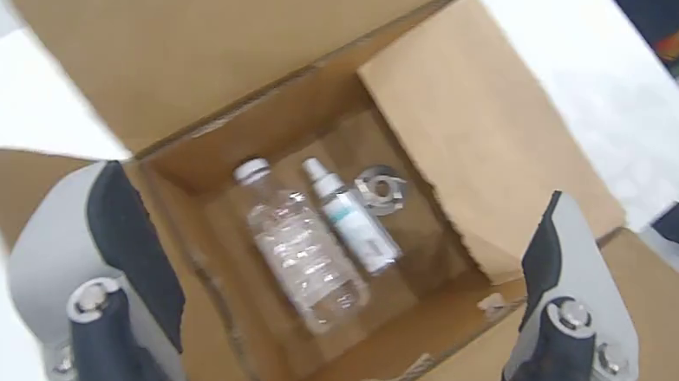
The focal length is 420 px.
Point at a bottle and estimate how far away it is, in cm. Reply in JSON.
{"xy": [305, 258], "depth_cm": 40.2}
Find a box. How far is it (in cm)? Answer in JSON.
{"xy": [305, 14], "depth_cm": 29.3}
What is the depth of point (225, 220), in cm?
43.9
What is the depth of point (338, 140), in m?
0.474
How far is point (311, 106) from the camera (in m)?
0.389
